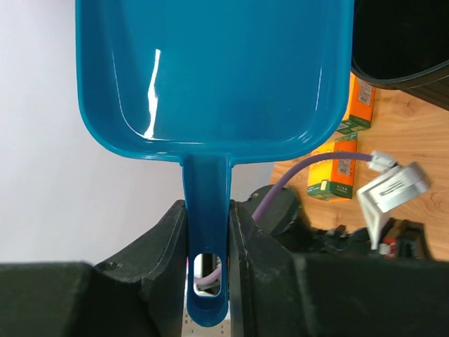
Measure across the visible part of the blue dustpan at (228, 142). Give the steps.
Real span ~ 9.7 cm
Endpoints: (99, 142), (321, 142)
Span in the image = 321 - 99 = 222 px
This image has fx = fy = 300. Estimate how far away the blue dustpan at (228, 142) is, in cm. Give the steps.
Distance = focal length * real span / span in the image = 300 * 9.7 / 222 = 13.1 cm
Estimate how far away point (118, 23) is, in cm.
14.1
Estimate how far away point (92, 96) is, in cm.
13.7
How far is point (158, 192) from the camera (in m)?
0.917
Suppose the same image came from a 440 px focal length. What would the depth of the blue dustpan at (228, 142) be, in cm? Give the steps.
Distance = focal length * real span / span in the image = 440 * 9.7 / 222 = 19.2 cm
